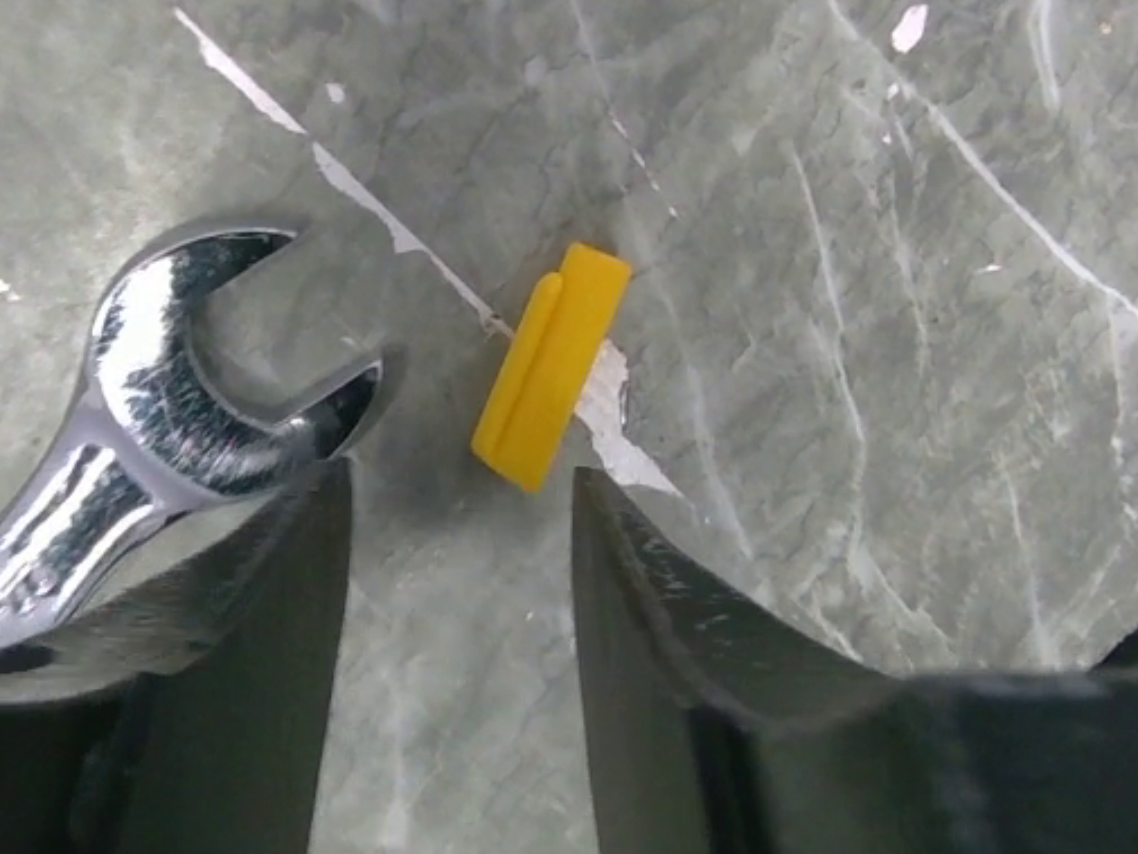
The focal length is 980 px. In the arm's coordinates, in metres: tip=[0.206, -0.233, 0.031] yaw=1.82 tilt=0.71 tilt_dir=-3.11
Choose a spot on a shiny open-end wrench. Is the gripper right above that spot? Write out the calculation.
Shiny open-end wrench: pixel (149, 433)
Going straight down, the gripper lands at: (446, 449)
Error right in the image ≈ -0.048 m
Error up in the image ≈ 0.005 m
Image right, in the arm's axes = (cos(yaw), sin(yaw)) = (cos(1.82), sin(1.82)) = (-0.247, 0.969)
Image up, in the arm's axes = (-sin(yaw), cos(yaw)) = (-0.969, -0.247)
Move = error right × image right + error up × image up = -0.048 × (-0.247, 0.969) + 0.005 × (-0.969, -0.247) = (0.007, -0.048) m
Goal = tip + move = (0.206, -0.233) + (0.007, -0.048) = (0.213, -0.281) m
Length of the move = √(0.007² + (-0.048)²) = 0.049 m
Lined up (within 0.02 m)? 0.049 ≥ 0.02, so no
